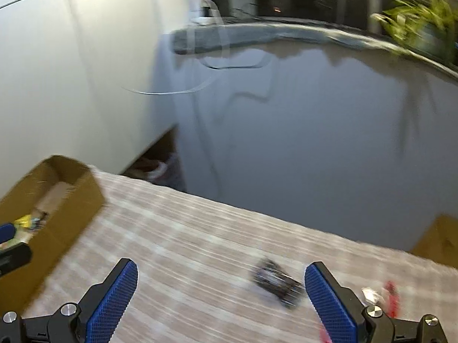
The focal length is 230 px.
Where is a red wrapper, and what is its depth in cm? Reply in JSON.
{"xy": [391, 297], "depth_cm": 16.6}
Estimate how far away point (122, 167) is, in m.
0.60
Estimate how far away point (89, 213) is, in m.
0.29
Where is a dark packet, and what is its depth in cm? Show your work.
Location: (278, 282)
Opposite edges: (270, 293), (286, 272)
Size in pixels = sqrt((286 - 270)^2 + (293 - 272)^2) = 26 px
Real size ≈ 2.5 cm
Depth = focal length * real size / size in pixels = 230 * 2.5 / 26 = 22.1 cm
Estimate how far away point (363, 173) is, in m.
0.58
